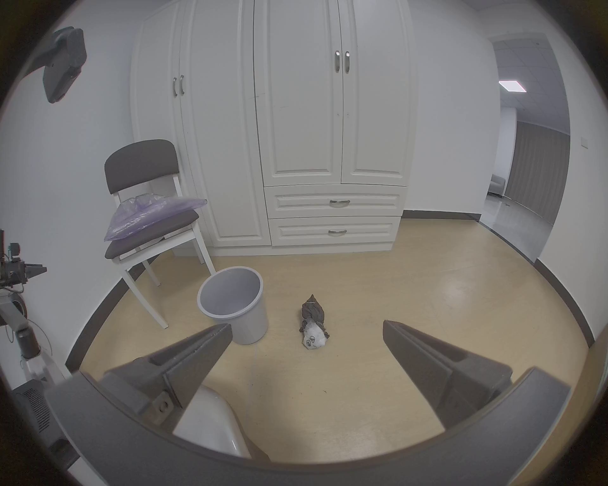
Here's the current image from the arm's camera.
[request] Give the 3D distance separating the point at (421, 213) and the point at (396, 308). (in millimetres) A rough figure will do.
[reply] 1271 mm
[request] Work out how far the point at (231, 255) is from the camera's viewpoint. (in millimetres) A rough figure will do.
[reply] 1051 mm
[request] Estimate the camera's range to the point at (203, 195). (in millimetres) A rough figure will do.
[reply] 818 mm
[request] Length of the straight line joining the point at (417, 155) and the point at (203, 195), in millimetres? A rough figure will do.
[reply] 1692 mm
